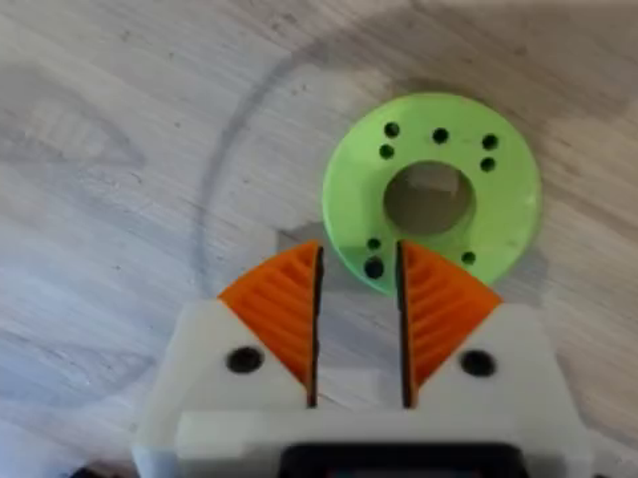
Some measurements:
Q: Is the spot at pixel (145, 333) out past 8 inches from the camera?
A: yes
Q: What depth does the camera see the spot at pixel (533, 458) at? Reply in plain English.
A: About 4.3 inches.
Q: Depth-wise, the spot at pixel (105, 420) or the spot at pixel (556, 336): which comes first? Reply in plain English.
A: the spot at pixel (556, 336)
